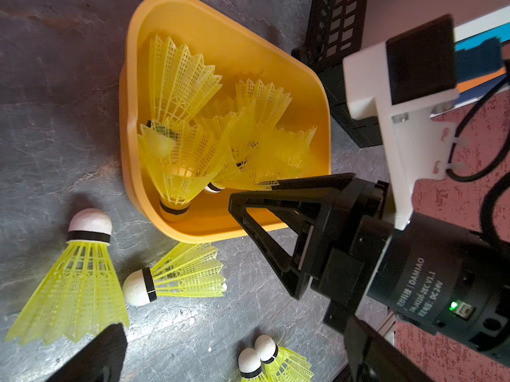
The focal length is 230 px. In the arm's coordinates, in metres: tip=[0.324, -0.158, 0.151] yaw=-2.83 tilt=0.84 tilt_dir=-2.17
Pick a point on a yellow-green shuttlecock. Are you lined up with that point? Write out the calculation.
Yellow-green shuttlecock: at (290, 374)
Going straight down, the gripper lands at: (135, 270)
Offset right in the picture ≈ 0.178 m
Offset up in the picture ≈ -0.149 m
Picture right, in the arm's axes = (cos(yaw), sin(yaw)) = (cos(-2.83), sin(-2.83)) = (-0.952, -0.307)
Picture up, in the arm's axes = (-sin(yaw), cos(yaw)) = (0.307, -0.952)
Move = offset right × picture right + offset up × picture up = 0.178 × (-0.952, -0.307) + (-0.149) × (0.307, -0.952) = (-0.215, 0.087) m
Goal = tip + move = (0.324, -0.158) + (-0.215, 0.087) = (0.109, -0.071) m
Distance to move = √((-0.215)² + 0.087²) = 0.232 m
Lined up (within 0.02 m)? 0.232 ≥ 0.02, so no
